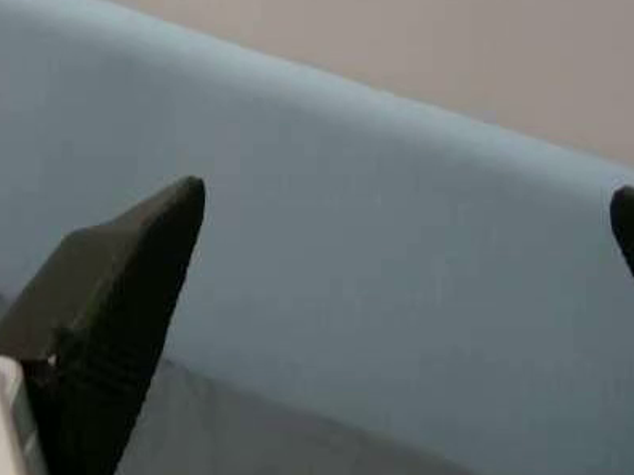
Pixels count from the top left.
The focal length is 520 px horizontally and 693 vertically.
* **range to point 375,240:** 0.414 m
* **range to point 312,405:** 0.474 m
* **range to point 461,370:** 0.432 m
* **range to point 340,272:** 0.428 m
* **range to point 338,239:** 0.421 m
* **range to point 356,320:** 0.437 m
